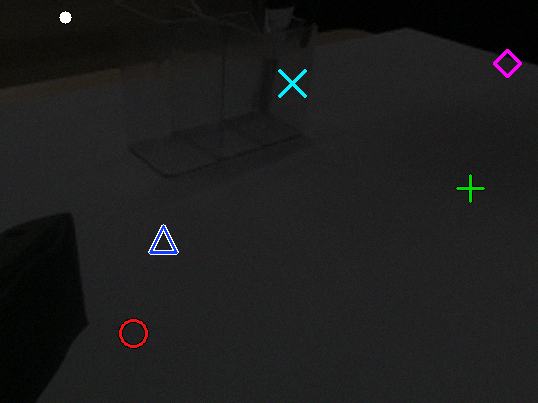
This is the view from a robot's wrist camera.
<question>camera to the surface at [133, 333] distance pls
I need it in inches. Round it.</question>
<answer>8 inches</answer>
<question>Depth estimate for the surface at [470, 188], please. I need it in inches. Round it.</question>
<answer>13 inches</answer>
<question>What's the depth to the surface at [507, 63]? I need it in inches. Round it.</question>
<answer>24 inches</answer>
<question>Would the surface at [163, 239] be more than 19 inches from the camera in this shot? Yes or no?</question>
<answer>no</answer>
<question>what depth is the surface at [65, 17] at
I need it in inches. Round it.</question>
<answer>57 inches</answer>
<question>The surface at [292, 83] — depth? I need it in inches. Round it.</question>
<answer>14 inches</answer>
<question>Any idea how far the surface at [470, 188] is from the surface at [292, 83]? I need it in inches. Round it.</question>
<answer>6 inches</answer>
